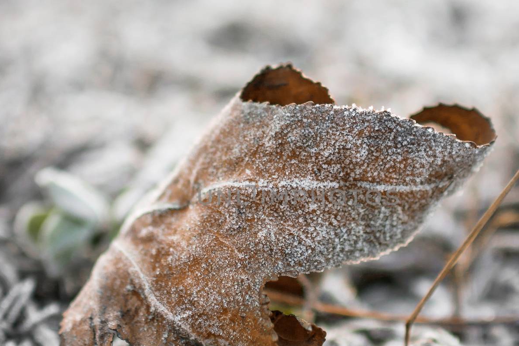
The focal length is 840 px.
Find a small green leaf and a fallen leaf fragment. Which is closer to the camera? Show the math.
Small green leaf: pixel (75, 196), depth ≈ 12.2 cm
Fallen leaf fragment: pixel (262, 228), depth ≈ 9.8 cm
Compare the depths: 9.8 < 12.2
Closer: fallen leaf fragment
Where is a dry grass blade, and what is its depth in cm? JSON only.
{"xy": [501, 196], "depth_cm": 10.0}
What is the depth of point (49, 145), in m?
0.151
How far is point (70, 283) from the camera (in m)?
0.125
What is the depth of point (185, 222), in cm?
10.3
